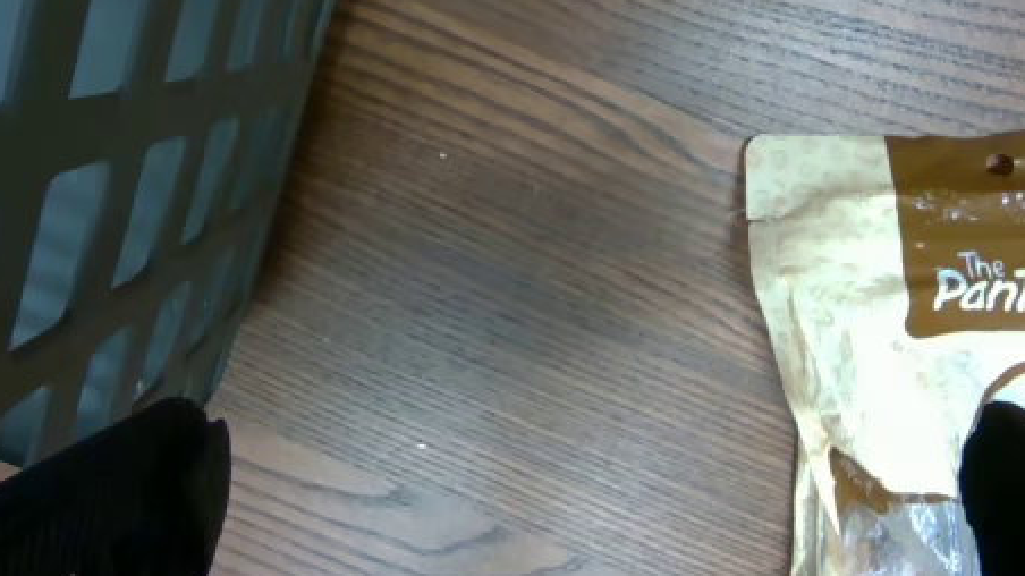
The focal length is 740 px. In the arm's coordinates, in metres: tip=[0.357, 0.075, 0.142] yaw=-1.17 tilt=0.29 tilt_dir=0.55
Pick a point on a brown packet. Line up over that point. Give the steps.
Brown packet: pixel (1023, 268)
Going straight down, the gripper lands at: (589, 211)
Error right in the picture ≈ 0.130 m
Error up in the picture ≈ -0.009 m
Picture right, in the arm's axes = (cos(yaw), sin(yaw)) = (cos(-1.17), sin(-1.17)) = (0.390, -0.921)
Picture up, in the arm's axes = (-sin(yaw), cos(yaw)) = (0.921, 0.390)
Move = error right * picture right + error up * picture up = 0.130 * (0.390, -0.921) + (-0.009) * (0.921, 0.390) = (0.042, -0.123) m
Goal = tip + move = (0.357, 0.075) + (0.042, -0.123) = (0.399, -0.048) m
Distance to move = sqrt(0.042^2 + (-0.123)^2) = 0.130 m
Lined up to begin with (within 0.02 m)? 0.130 >= 0.02, so no
